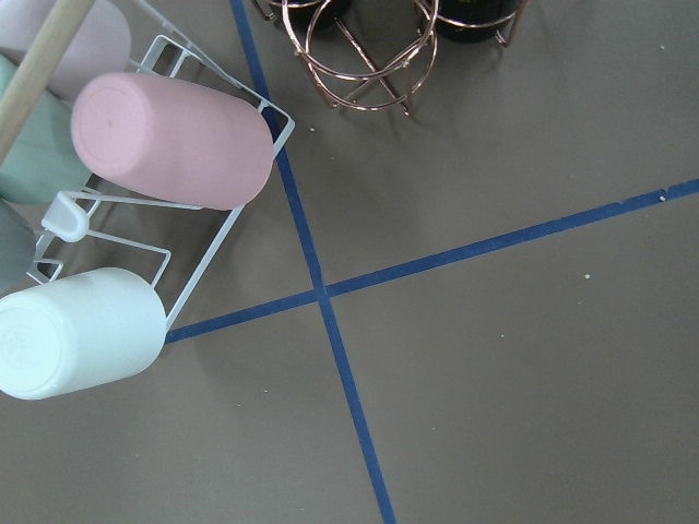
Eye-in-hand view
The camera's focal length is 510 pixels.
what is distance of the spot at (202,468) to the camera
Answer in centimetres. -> 42.9 centimetres
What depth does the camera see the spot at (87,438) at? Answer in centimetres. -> 44.3 centimetres
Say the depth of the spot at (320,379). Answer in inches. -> 16.3 inches
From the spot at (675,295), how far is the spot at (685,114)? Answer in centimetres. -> 13.5 centimetres
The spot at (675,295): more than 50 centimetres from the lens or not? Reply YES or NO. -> NO
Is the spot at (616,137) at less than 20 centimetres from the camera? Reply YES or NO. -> NO
